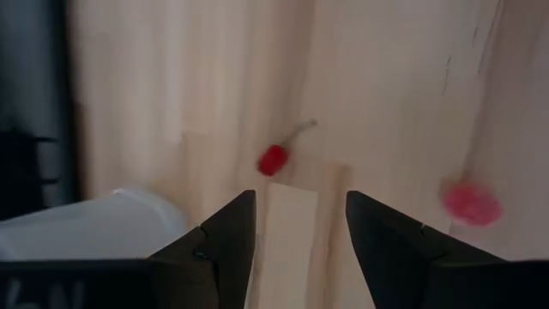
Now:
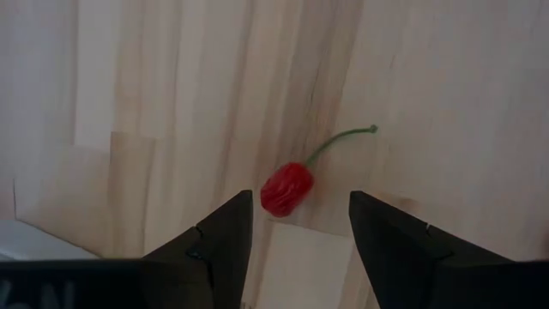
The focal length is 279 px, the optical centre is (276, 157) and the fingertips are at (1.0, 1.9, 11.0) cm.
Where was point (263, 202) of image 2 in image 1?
[260, 168]
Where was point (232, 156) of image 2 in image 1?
[243, 143]
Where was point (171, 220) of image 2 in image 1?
[213, 186]
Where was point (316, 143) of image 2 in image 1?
[289, 132]
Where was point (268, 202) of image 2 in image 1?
[263, 168]
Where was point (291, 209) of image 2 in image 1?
[277, 171]
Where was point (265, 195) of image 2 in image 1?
[258, 163]
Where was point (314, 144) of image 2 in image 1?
[288, 132]
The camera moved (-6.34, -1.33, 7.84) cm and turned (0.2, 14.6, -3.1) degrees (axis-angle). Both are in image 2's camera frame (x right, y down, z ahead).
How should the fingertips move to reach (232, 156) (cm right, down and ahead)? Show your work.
Match in image 1: (243, 143)
Lens distortion: small
With the camera's turn undone = (243, 143) rotated by (-0.2, -14.6, 3.1) degrees = (168, 139)
Disparity in x = 168 - 232 = -64 px
Pixels from centre = 168 - 276 = -108 px
Depth = (focal length * move right - pixels from centre * move ahead) / disparity = (279 * (-6.34) - (-108) * 7.84) / (-64) = (-1768.86 - (-846.72)) / (-64) = -922.14 / (-64) = 14.4 cm
Right of the camera = (x - centre x) * depth / focal length = (232 - 276) * 14.4 / 279 = -2.3 cm
Down from the camera = (y - centre y) * depth / focal length = (156 - 157) * 14.4 / 279 = -0.1 cm
Offset = (right, down, depth) - fingertips = (-2.3, -0.1, 14.4) - (1.0, 1.9, 11.0) = (-3.3, -2.0, 3.4) cm
Between the fingers? no
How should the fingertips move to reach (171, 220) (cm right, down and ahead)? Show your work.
Match in image 1: (213, 186)
Lens distortion: small
With the camera's turn undone = (213, 186) rotated by (-0.2, -14.6, 3.1) degrees = (130, 184)
Disparity in x = 130 - 171 = -41 px
Pixels from centre = 130 - 276 = -146 px
Depth = (focal length * move right - pixels from centre * move ahead) / disparity = (279 * (-6.34) - (-146) * 7.84) / (-41) = (-1768.86 - (-1144.64)) / (-41) = -624.22 / (-41) = 15.2 cm
Right of the camera = (x - centre x) * depth / focal length = (171 - 276) * 15.2 / 279 = -5.7 cm
Down from the camera = (y - centre y) * depth / focal length = (220 - 157) * 15.2 / 279 = 3.4 cm
Offset = (right, down, depth) - fingertips = (-5.7, 3.4, 15.2) - (1.0, 1.9, 11.0) = (-6.7, 1.5, 4.2) cm
Between the fingers? no
